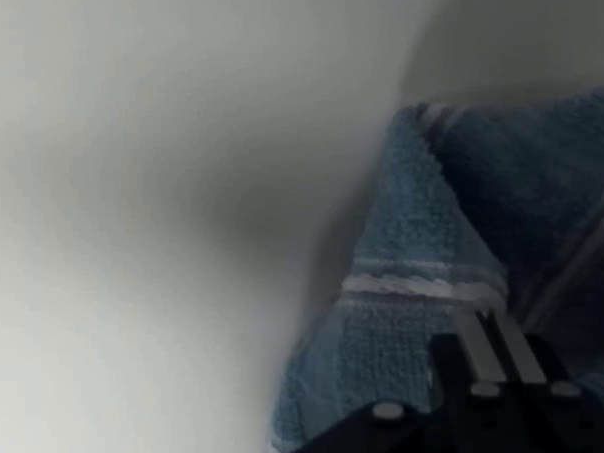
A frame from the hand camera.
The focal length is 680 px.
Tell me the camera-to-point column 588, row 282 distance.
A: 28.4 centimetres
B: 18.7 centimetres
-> B
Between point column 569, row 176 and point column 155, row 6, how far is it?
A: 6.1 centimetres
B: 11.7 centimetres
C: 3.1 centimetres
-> B
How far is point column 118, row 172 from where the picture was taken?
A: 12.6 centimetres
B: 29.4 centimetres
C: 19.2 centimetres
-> C
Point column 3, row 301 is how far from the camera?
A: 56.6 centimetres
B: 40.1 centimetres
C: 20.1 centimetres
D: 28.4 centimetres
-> C
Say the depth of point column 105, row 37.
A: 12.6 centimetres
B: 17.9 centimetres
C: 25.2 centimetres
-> B
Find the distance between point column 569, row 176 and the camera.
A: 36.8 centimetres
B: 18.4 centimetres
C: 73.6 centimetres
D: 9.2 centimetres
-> B
